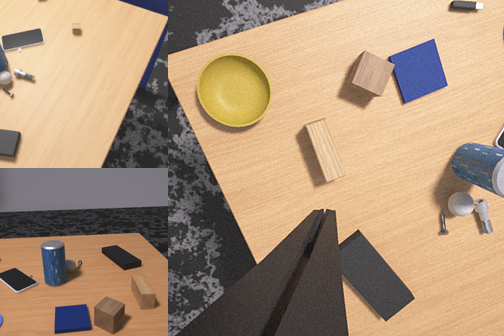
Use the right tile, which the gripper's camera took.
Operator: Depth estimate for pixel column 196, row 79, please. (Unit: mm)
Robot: 436 millimetres
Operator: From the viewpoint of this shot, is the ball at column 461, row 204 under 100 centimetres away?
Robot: yes
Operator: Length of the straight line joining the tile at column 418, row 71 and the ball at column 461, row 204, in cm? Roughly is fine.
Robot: 22 centimetres
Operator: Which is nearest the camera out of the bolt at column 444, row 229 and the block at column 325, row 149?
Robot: the block
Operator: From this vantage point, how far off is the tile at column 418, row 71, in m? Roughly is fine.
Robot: 0.46 metres
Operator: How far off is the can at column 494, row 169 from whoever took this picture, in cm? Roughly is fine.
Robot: 39 centimetres
